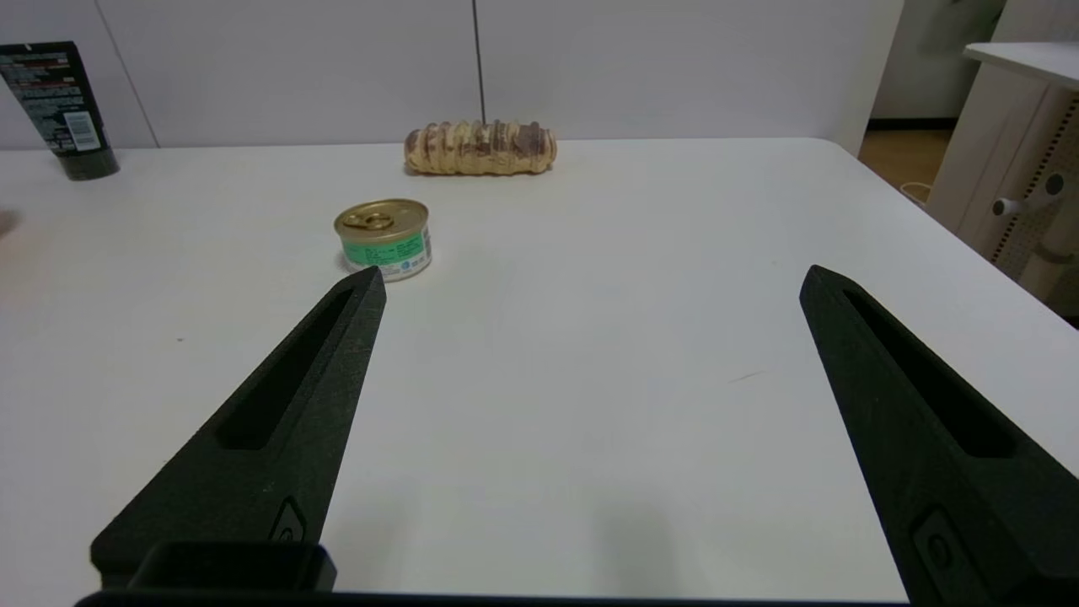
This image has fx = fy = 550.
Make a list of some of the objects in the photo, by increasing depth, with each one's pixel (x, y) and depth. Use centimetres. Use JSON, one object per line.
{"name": "green tin can", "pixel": [393, 236], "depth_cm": 38.1}
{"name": "black squeeze tube", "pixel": [50, 82], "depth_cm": 53.3}
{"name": "brown ridged roll", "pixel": [498, 147], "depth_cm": 53.4}
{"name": "white cabinet", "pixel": [577, 68], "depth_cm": 59.2}
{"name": "white cabinet", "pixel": [204, 72], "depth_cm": 61.2}

